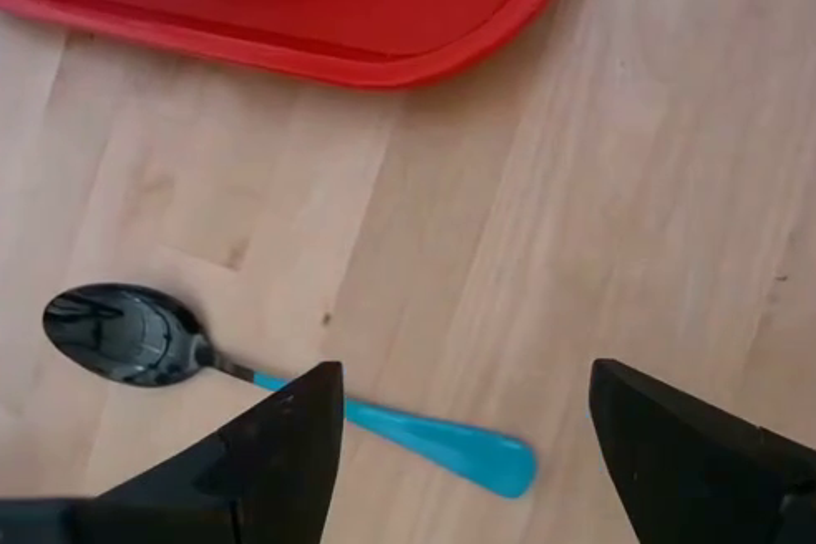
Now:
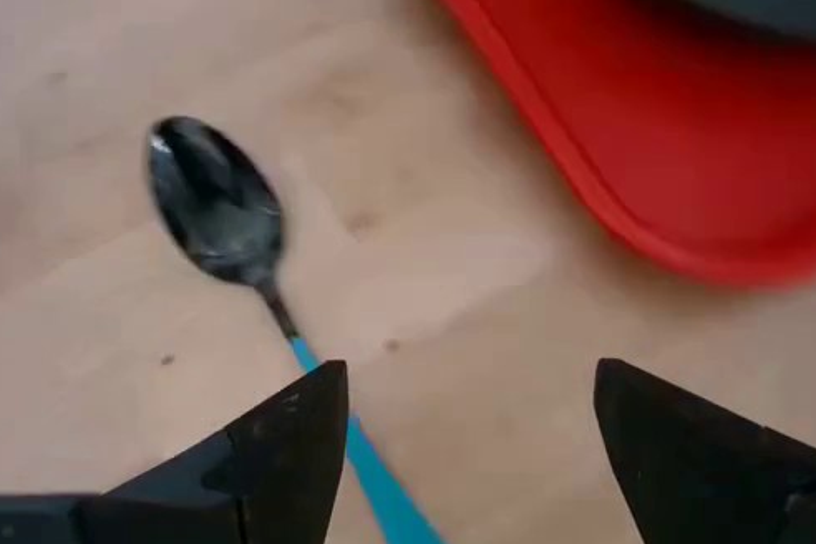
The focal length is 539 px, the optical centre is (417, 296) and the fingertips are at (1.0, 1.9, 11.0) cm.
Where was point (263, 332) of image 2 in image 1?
[235, 390]
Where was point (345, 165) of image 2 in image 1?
[194, 225]
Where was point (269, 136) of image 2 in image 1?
[132, 256]
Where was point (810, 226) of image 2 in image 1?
out of view
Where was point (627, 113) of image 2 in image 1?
out of view
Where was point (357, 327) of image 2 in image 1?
[292, 330]
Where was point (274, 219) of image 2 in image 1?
[175, 311]
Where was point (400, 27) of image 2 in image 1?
[147, 94]
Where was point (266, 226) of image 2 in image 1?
[172, 319]
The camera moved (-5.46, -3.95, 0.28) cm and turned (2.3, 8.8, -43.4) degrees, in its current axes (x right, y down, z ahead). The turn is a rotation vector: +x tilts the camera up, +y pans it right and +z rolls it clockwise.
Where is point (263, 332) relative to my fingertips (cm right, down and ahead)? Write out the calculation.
Same point in image 1: (235, 390)
Lens distortion: small
Without the rotation = (235, 390) rotated by (-2.3, -8.8, 43.4) degrees = (119, 224)
Disparity in x = 119 − 263 = -144 px
Pixels from centre = 119 − 417 = -298 px
Depth = (focal length × move right − pixels from centre × move ahead) ÷ disparity = (539 × (-5.46) − (-298) × 0.28) ÷ (-144) = (-2942.94 − (-83.44)) ÷ (-144) = -2859.5 ÷ (-144) = 19.9 cm
Right of the camera = (x − centre x) × depth ÷ focal length = (263 − 417) × 19.9 ÷ 539 = -5.7 cm
Down from the camera = (y − centre y) × depth ÷ focal length = (332 − 296) × 19.9 ÷ 539 = 1.3 cm
From the fingertips = (right, down, depth) − fingertips = (-5.7, 1.3, 19.9) − (1.0, 1.9, 11.0) = (-6.7, -0.6, 8.9) cm
Between the fingers? no
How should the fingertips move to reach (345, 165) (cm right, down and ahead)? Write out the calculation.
Same point in image 1: (194, 225)
Lens distortion: small
Without the rotation = (194, 225) rotated by (-2.3, -8.8, 43.4) degrees = (213, 69)
Disparity in x = 213 − 345 = -132 px
Pixels from centre = 213 − 417 = -204 px
Depth = (focal length × move right − pixels from centre × move ahead) ÷ disparity = (539 × (-5.46) − (-204) × 0.28) ÷ (-132) = (-2942.94 − (-57.12)) ÷ (-132) = -2885.82 ÷ (-132) = 21.9 cm
Right of the camera = (x − centre x) × depth ÷ focal length = (345 − 417) × 21.9 ÷ 539 = -2.9 cm
Down from the camera = (y − centre y) × depth ÷ focal length = (165 − 296) × 21.9 ÷ 539 = -5.3 cm
From the fingertips = (right, down, depth) − fingertips = (-2.9, -5.3, 21.9) − (1.0, 1.9, 11.0) = (-3.9, -7.2, 10.9) cm
Between the fingers? no
